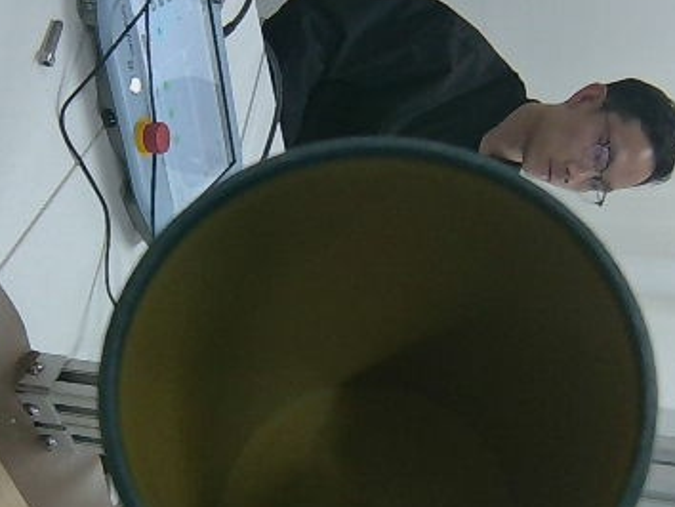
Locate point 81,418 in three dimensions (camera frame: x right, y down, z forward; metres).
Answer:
(-0.158, 0.102, 0.541)

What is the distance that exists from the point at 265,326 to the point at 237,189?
0.04 meters

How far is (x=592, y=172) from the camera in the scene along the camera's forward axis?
157.7 cm

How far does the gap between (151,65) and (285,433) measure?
27.64 inches

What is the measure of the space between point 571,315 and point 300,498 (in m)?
0.08

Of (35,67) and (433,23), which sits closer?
(35,67)

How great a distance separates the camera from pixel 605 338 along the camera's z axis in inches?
5.10

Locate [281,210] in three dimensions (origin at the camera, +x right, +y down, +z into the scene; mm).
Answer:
(-9, -7, 139)

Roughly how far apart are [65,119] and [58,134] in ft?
0.06

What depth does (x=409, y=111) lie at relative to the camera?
1.57m

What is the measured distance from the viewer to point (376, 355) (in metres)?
0.18

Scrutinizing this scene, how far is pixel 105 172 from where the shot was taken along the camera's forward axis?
2.714 feet

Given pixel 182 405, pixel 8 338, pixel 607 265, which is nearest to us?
pixel 607 265

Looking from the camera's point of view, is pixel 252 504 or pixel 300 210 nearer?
pixel 300 210

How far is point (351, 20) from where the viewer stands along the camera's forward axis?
5.020 feet

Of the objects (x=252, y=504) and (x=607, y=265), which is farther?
(x=252, y=504)

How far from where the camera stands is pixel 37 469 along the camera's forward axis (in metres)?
0.56

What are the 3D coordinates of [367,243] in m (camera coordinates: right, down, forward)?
(0.005, -0.002, 0.149)

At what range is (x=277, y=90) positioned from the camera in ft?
4.36

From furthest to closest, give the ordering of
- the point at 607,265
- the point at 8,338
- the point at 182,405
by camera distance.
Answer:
the point at 8,338 > the point at 182,405 > the point at 607,265

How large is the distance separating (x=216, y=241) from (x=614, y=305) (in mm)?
59

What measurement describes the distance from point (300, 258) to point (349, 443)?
0.05m

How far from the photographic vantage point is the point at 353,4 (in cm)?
154.3
